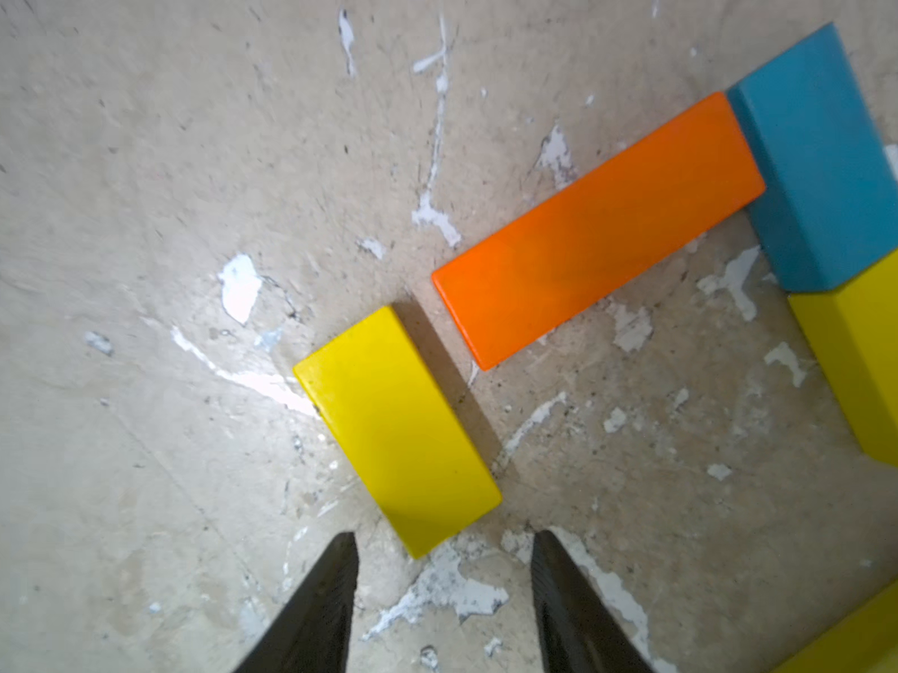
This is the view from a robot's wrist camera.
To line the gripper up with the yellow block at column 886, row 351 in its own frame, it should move 13cm to the right and 4cm up.
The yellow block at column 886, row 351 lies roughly 14cm from the fingertips.
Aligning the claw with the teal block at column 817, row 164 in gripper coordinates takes 10cm to the right and 8cm up.
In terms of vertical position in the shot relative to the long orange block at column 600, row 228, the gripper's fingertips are further down.
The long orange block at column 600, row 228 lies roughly 9cm from the fingertips.
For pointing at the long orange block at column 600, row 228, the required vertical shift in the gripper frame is up.
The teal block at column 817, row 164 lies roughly 14cm from the fingertips.
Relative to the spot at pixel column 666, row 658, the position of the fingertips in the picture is higher.
